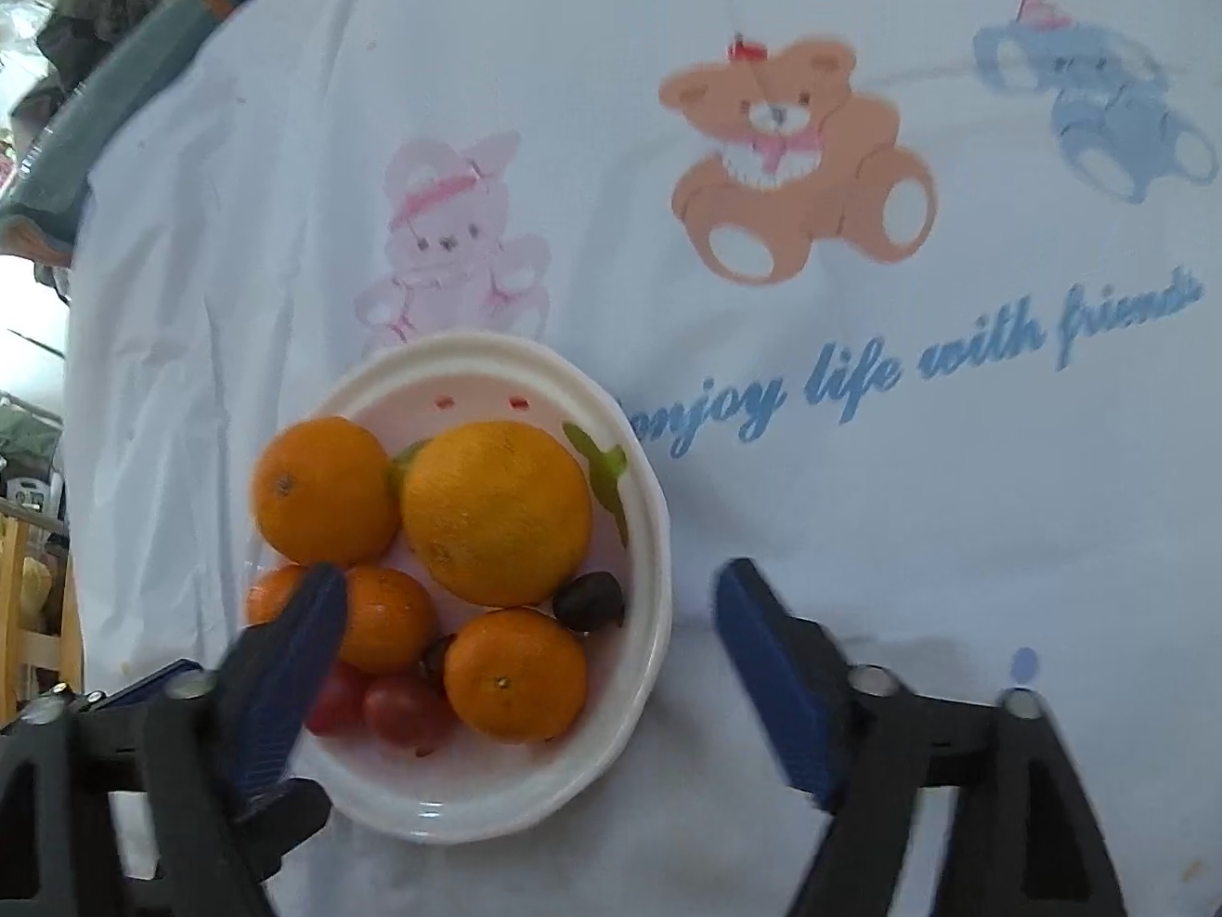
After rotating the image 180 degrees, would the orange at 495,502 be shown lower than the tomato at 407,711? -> yes
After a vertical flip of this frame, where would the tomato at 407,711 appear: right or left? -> left
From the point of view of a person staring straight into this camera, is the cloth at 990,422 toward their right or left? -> left
